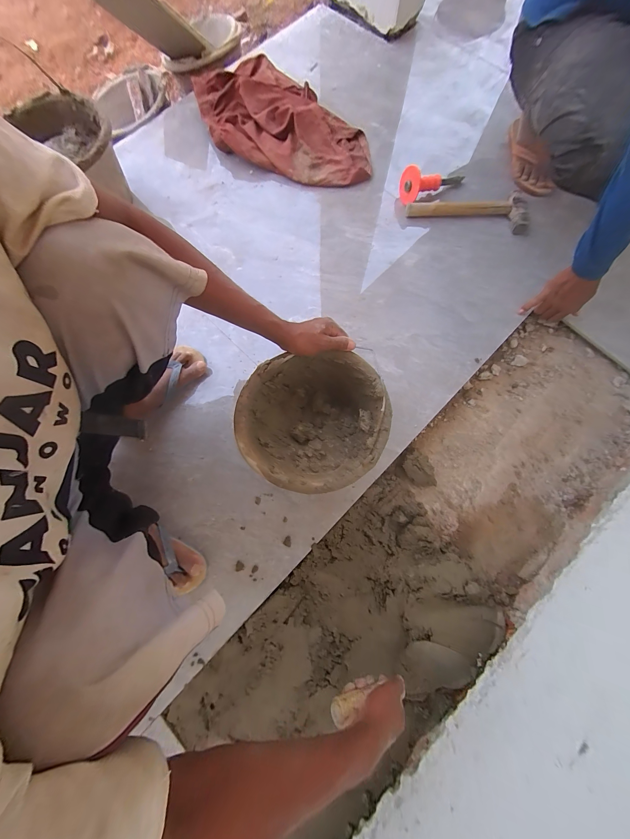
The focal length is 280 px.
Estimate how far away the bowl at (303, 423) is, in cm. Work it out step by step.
Edges: (233, 422), (391, 422)
True size ≈ 29.7 cm
Size in pixels = 391 − 233 = 158 px
Depth = focal length × true size ÷ size in pixels = 280 × 29.7 ÷ 158 = 52.6 cm
